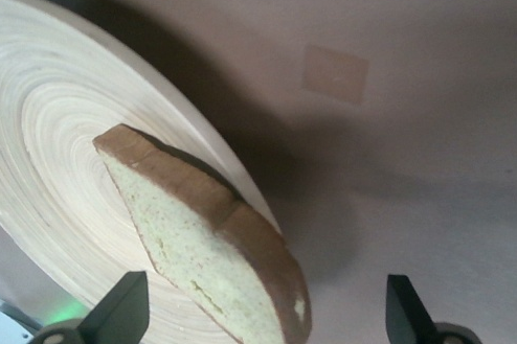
Prompt: Does a 45 millimeters forward stroke of the gripper carry the fingertips past the plate at column 49, row 82?
1: Yes 2: No
Response: 2

Prompt: To reach the bread, which way would the plate at column 49, row 82 need to slide across the image, right or left?
1: left 2: right
Response: 2

Prompt: If someone slid the plate at column 49, row 82 over to the bread, would it travel up or down in the frame?
1: down 2: up
Response: 1

